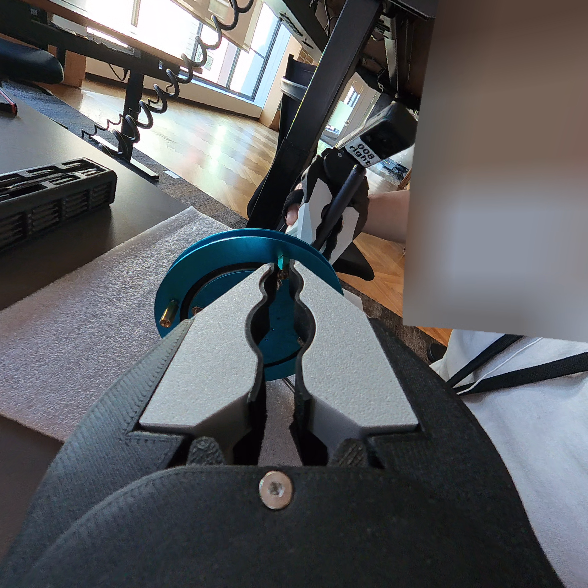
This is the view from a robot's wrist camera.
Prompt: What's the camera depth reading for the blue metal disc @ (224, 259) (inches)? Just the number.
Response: 6.1

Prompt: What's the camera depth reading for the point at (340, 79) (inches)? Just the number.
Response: 23.6

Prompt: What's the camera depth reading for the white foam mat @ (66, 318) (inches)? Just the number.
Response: 7.5

